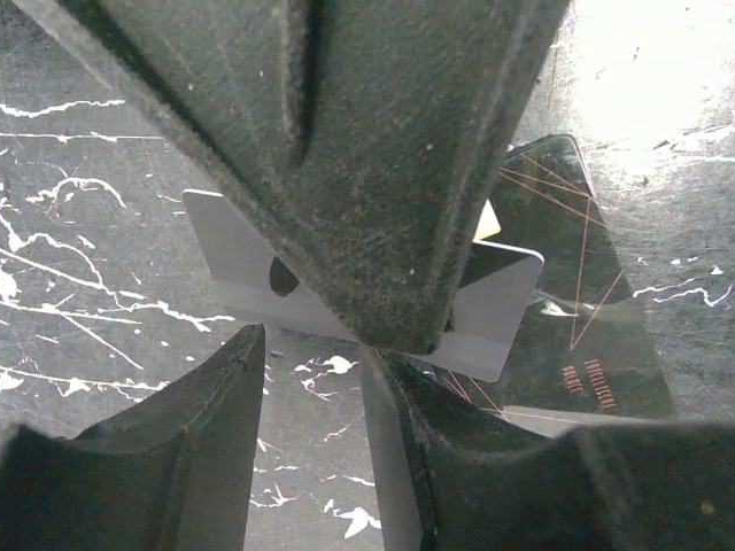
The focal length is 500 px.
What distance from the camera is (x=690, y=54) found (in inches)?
4.83

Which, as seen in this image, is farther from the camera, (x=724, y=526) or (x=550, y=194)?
(x=550, y=194)

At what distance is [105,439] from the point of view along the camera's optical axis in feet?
0.210

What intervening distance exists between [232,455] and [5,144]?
145mm

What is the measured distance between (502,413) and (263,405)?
7.6 cm

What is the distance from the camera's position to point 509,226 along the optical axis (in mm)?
138

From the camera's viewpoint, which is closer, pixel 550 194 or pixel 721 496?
pixel 721 496

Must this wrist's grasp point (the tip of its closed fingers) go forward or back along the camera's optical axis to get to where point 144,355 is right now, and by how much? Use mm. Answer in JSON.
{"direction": "forward", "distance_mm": 21}

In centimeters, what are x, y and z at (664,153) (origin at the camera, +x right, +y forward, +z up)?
(7.2, 12.8, 3.0)

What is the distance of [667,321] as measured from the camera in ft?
0.449

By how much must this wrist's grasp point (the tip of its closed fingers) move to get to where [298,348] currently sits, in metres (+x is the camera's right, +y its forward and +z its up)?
(-0.005, 0.010, -0.004)

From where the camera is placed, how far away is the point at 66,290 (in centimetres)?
17.0

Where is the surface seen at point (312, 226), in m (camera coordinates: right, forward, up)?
(-0.007, 0.064, 0.006)

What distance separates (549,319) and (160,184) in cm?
12.4

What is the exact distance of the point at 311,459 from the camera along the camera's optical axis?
16.6 cm

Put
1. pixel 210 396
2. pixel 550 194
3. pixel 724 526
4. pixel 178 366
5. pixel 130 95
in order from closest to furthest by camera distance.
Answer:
1. pixel 724 526
2. pixel 130 95
3. pixel 210 396
4. pixel 550 194
5. pixel 178 366

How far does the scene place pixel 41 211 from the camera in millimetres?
164

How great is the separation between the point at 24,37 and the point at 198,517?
0.541 feet

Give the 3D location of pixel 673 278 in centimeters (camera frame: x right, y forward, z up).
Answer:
(7.8, 13.4, -0.1)

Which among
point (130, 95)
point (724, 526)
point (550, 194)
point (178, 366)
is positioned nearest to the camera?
point (724, 526)

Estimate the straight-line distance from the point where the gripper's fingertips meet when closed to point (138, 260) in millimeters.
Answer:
66

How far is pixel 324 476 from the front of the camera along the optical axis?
167 mm

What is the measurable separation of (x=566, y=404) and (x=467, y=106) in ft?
0.382

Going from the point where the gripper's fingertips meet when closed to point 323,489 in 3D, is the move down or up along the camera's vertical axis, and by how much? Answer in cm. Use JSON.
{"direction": "down", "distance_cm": 5.4}

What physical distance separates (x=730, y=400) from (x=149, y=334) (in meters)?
0.174

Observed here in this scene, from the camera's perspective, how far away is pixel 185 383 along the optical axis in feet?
0.314

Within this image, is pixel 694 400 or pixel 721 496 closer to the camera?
pixel 721 496
